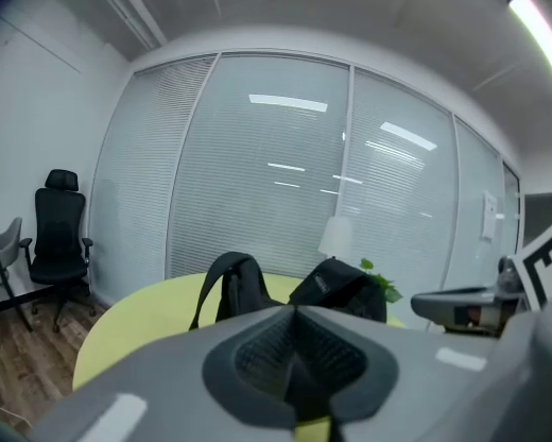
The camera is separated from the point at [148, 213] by 1000 millimeters.
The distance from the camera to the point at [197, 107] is 1000 millimeters.
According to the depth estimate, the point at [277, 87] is 973 millimeters from the camera.
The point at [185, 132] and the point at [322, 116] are 957 millimeters apart.
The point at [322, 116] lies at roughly 951 millimeters from the camera.
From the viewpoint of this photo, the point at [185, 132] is 994 millimeters away.
